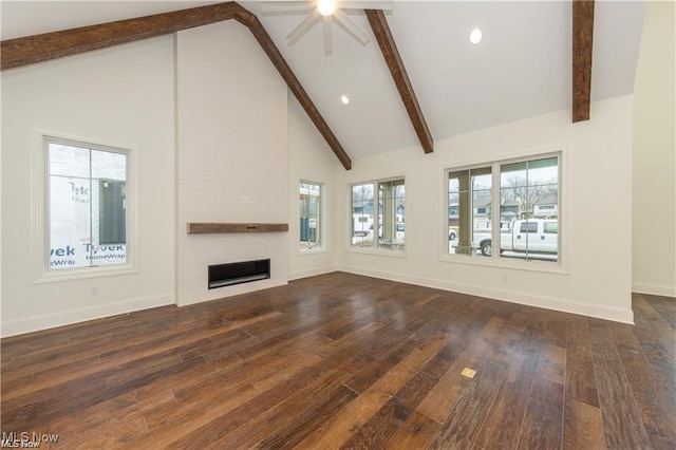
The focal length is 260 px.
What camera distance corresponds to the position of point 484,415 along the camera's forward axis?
1.73 m

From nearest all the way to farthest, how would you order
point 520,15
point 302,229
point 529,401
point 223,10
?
point 529,401
point 520,15
point 223,10
point 302,229

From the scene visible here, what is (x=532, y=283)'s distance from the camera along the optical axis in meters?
3.95

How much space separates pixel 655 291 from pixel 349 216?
5.79m

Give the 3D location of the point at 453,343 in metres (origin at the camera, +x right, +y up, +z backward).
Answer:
(1.22, -1.25, -2.73)

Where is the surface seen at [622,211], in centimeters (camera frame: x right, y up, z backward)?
(364, 17, -331)

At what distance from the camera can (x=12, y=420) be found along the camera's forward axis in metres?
1.65

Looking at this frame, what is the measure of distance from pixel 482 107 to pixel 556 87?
0.90m

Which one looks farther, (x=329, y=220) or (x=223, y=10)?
(x=329, y=220)

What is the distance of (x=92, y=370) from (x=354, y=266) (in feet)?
16.2

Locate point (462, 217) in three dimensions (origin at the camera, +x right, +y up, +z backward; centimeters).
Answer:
(232, 15, -484)

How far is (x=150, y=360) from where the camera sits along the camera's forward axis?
2.38 metres

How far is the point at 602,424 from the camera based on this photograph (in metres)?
1.66

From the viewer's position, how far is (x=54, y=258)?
316 cm

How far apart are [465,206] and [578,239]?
1646mm

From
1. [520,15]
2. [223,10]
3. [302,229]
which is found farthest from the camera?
[302,229]

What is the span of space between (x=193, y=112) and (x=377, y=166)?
374 cm

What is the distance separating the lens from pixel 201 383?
2053 millimetres

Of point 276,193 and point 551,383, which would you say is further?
point 276,193

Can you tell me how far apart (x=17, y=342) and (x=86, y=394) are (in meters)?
1.65

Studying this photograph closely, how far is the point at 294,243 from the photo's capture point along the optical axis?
227 inches

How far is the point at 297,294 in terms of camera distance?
457cm
